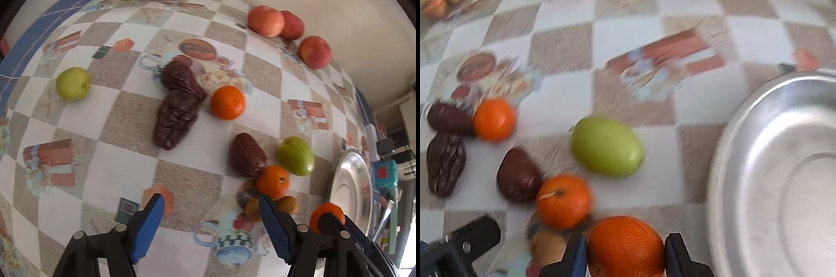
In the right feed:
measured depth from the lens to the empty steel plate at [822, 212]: 0.165m.
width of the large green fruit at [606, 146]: 0.048m.
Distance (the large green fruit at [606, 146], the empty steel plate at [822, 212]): 0.164m.
